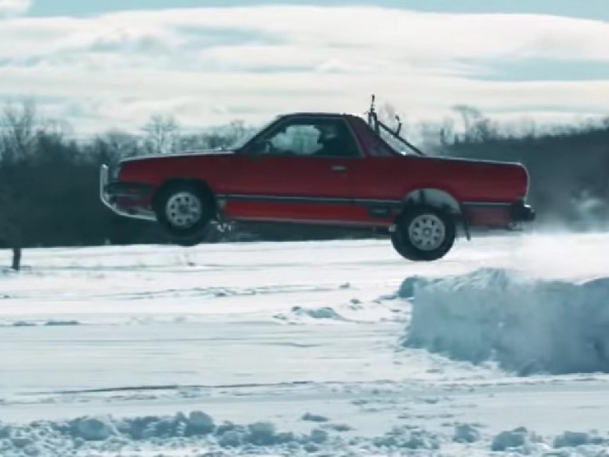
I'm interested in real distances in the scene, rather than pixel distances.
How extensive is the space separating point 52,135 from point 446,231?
355 cm

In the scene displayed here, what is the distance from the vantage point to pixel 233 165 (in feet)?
31.8

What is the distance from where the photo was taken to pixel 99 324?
62.4 metres

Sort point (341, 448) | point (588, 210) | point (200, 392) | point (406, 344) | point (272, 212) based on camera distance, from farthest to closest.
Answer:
point (406, 344) → point (200, 392) → point (341, 448) → point (588, 210) → point (272, 212)

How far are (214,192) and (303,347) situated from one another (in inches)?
1855

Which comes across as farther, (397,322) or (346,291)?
(346,291)

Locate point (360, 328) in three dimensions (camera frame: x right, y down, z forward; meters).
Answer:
(2.24, 3.99, 61.84)

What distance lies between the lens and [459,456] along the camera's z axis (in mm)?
27031

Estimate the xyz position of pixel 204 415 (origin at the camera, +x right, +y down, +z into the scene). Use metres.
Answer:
(-1.95, 3.65, 30.47)

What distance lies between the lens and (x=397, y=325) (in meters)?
62.2

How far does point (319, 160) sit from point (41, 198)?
3.36 meters

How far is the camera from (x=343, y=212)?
911 centimetres

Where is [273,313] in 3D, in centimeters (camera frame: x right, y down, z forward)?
(-132, 362, 6656)

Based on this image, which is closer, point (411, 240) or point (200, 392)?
point (411, 240)

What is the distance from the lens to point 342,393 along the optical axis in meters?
40.6

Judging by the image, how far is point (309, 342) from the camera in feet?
189

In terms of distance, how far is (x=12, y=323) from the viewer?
6227 cm

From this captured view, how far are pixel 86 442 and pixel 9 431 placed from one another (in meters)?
1.52

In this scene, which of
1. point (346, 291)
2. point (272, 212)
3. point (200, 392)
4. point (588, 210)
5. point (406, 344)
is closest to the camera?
point (272, 212)

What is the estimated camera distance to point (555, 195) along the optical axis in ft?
37.0

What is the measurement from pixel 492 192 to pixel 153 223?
2291 millimetres

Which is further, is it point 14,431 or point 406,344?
point 406,344

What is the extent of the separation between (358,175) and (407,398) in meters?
29.9
